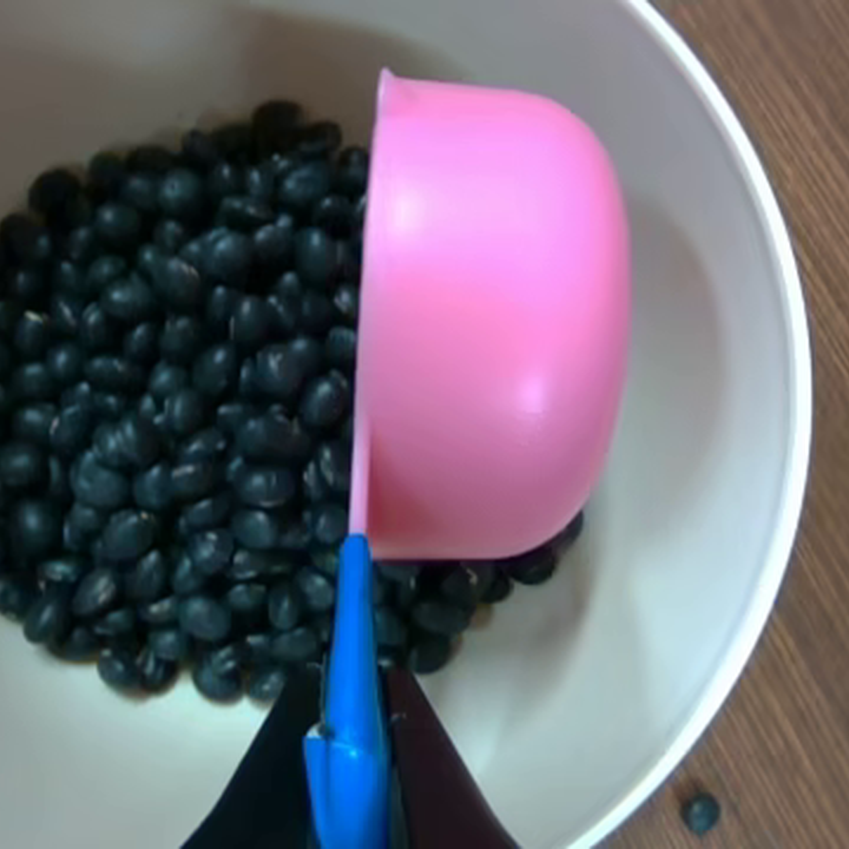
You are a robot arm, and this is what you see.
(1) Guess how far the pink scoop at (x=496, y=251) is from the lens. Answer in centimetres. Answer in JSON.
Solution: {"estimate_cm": 10.1}
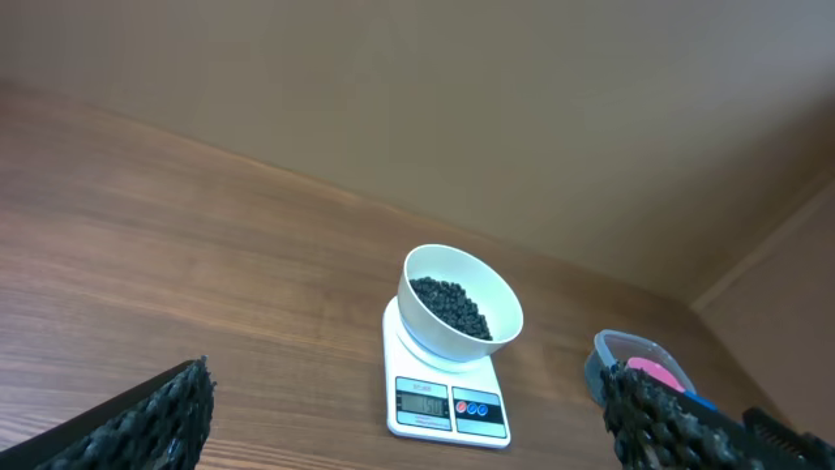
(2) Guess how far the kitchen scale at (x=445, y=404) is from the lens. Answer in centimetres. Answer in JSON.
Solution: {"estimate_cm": 48.5}
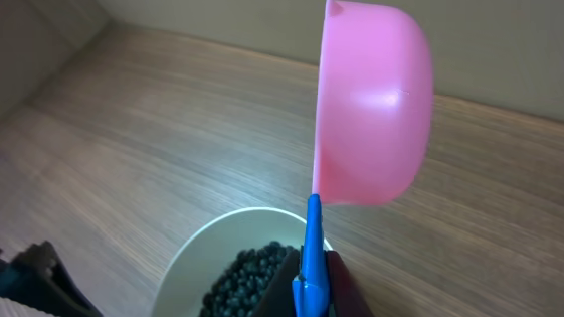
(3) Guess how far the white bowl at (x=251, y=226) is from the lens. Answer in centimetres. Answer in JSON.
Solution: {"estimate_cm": 31.2}
